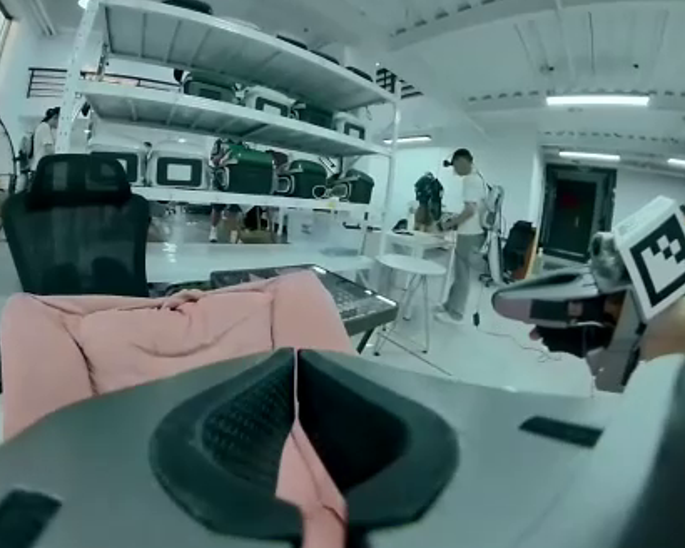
Estimate how far from the lens the point at [502, 126] is. -> 13.4 feet.
At what distance from the camera does the point at [503, 167] appear? -> 14.0 feet.
How far away does the point at [461, 276] sit from the point where this was shot? -> 8.5 feet.
Depth to the point at [478, 111], please. -> 11.3 feet.
How far does the camera sit from the point at [502, 79]? -> 8.6 feet.
which one closer to camera, the point at [202, 323] or the point at [122, 111]? -> The point at [202, 323].
